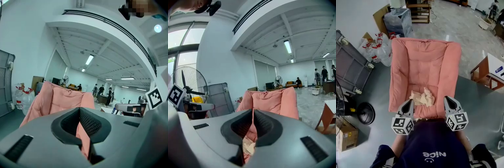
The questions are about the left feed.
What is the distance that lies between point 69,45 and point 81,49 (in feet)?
2.369

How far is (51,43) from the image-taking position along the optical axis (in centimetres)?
142.1

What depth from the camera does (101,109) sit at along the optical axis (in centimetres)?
140.7

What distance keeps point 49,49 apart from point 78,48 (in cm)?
147.3

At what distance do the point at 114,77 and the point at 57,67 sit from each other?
18.041ft

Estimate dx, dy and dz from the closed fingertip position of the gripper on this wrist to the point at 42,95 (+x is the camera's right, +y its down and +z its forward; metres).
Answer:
(-0.403, 0.068, 0.277)

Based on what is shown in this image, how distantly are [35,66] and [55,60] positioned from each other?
157.7 centimetres

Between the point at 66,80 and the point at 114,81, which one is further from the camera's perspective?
the point at 114,81

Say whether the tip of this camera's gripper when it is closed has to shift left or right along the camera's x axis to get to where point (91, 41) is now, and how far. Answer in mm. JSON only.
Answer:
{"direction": "right", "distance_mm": 347}

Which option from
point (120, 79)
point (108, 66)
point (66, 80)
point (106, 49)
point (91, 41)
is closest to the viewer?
point (91, 41)

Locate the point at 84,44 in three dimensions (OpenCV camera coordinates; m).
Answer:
(0.073, -1.809, 1.916)

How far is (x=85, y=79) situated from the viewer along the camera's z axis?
519.0 cm

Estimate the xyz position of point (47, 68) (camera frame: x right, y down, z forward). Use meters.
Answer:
(-1.646, -0.720, 1.821)

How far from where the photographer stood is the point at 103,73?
5.149 m

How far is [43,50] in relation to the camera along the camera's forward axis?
1.205 m

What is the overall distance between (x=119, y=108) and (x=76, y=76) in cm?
512.3

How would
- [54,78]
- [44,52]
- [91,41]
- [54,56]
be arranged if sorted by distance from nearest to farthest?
[44,52] → [91,41] → [54,56] → [54,78]

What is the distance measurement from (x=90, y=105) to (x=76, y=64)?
4.734m

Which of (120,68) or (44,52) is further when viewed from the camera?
(120,68)

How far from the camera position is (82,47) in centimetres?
218.9

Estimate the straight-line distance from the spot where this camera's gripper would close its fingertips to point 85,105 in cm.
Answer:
52.9

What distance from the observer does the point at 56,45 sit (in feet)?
5.857

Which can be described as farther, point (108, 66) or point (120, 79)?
point (120, 79)

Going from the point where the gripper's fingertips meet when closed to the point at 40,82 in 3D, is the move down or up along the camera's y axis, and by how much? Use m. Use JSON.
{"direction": "up", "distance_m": 0.102}

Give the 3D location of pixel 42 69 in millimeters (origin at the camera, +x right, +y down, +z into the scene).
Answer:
(-1666, -589, 1549)

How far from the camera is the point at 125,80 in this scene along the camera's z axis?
14.565 ft

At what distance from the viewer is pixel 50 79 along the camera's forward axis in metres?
2.585
